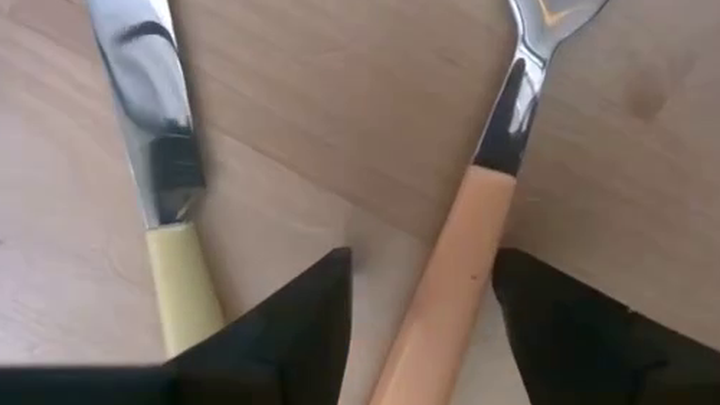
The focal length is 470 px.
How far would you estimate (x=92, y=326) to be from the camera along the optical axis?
0.112 metres

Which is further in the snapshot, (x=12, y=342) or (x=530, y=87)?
(x=12, y=342)

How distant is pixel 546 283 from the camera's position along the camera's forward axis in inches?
3.17

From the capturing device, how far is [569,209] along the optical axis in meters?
0.089

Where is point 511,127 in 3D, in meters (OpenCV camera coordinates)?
(0.028, -0.014, 0.083)

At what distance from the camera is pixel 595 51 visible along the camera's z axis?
79 mm

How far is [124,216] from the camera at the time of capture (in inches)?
4.02

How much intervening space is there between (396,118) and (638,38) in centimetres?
4.5

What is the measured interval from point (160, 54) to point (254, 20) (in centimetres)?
2.0

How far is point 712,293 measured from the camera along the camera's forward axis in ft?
0.296

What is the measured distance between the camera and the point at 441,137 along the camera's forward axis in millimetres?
88

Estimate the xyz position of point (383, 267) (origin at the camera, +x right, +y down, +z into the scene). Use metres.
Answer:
(0.005, 0.013, 0.098)

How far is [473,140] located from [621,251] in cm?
3.8

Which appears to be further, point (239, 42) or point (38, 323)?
point (38, 323)

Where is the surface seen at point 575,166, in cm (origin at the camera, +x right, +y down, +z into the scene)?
(4.1, -0.7, 8.6)

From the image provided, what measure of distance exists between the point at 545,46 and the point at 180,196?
3.00 inches

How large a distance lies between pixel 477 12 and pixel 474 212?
0.036 metres

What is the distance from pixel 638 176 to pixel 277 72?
0.234 feet

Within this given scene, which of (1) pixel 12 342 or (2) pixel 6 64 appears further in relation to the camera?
(1) pixel 12 342

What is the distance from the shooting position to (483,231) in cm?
8.5

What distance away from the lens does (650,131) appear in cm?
8.2
